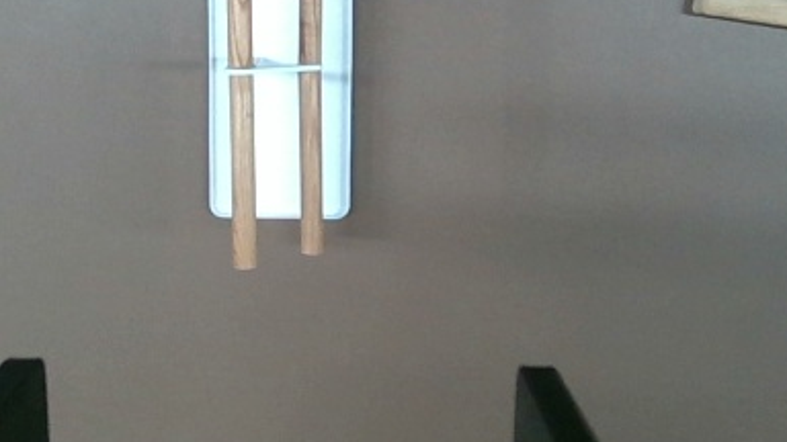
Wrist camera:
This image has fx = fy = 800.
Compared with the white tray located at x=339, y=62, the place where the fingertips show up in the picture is lower.
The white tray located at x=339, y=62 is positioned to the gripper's right.
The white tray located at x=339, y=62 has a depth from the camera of 58.7 centimetres.
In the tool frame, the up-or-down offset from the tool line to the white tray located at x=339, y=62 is 6.1 centimetres up.
